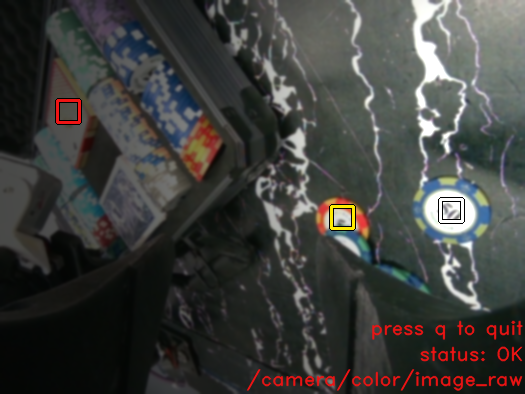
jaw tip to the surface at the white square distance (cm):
12
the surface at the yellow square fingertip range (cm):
11
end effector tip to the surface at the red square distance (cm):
27
